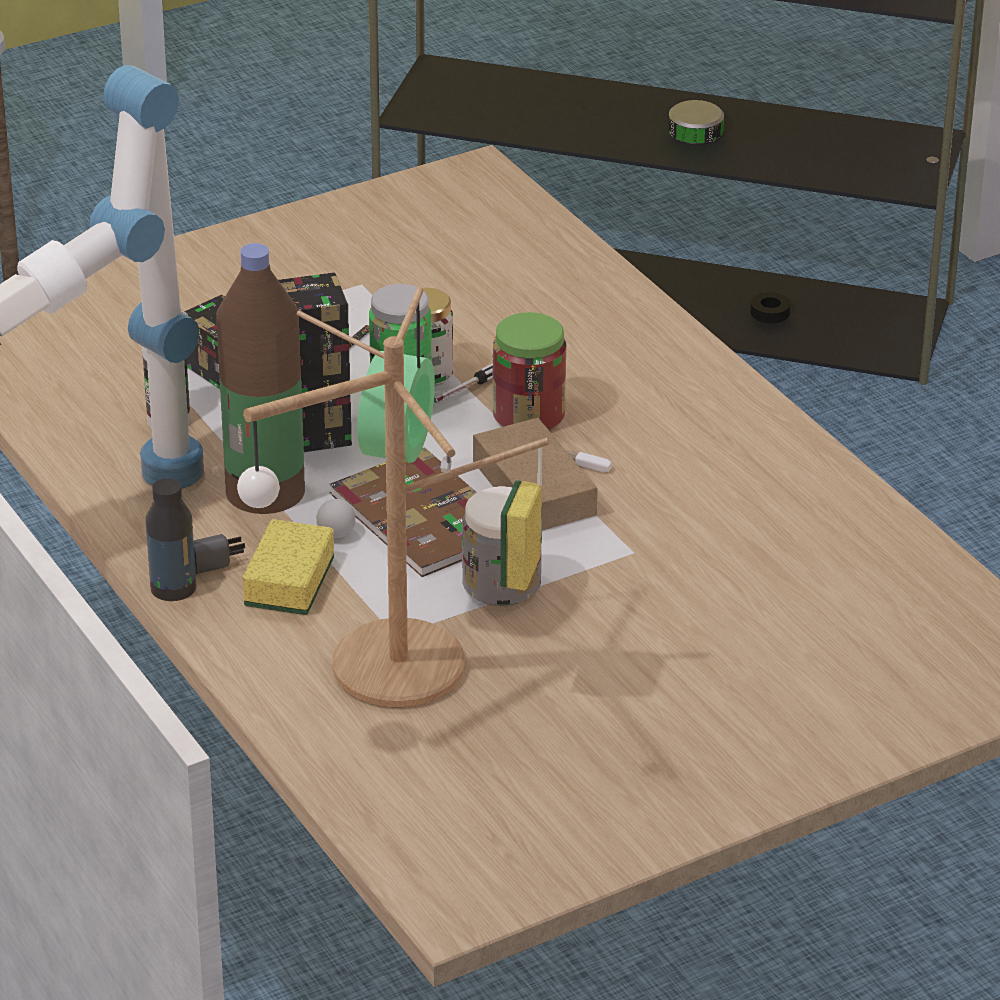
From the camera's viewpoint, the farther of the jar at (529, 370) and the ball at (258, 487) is the jar.
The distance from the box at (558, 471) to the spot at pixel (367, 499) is 0.21 meters.
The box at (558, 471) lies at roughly 3.59 meters from the camera.
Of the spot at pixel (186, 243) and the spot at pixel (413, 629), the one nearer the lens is the spot at pixel (413, 629).
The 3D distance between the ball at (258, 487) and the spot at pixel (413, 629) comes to 0.37 meters.
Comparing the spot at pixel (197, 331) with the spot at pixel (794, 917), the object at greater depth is the spot at pixel (794, 917).
